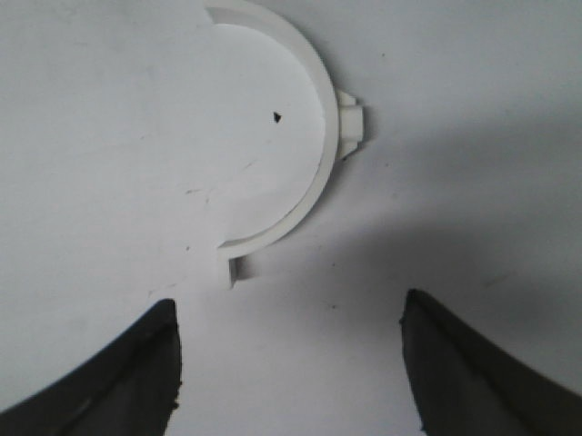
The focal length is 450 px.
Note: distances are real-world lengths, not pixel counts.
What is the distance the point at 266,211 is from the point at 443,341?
156 mm

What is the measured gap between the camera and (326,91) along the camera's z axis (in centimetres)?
23.3

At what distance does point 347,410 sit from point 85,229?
0.170 m

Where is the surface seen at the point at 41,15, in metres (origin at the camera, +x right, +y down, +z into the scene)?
(-0.130, -0.101, 0.238)

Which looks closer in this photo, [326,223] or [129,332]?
[129,332]

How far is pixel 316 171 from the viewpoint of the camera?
0.774 ft

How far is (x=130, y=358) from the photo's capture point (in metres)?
0.084

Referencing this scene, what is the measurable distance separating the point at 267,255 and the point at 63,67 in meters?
0.147

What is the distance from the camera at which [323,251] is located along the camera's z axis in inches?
9.33

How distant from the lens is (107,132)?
0.239 m

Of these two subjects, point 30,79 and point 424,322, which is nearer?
point 424,322

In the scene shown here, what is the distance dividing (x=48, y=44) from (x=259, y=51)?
111 mm

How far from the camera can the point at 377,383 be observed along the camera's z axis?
238 millimetres

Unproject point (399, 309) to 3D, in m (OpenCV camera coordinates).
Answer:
(0.059, 0.054, 0.237)

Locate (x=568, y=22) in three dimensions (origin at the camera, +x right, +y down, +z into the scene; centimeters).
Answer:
(14.3, -9.4, 22.9)

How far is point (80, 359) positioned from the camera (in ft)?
0.799

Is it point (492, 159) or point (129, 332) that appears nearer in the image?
point (129, 332)

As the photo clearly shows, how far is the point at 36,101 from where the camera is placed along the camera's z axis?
0.239 meters

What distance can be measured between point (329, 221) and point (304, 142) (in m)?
0.044

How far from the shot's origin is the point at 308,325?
0.783ft

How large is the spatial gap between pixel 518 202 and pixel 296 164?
0.116 m
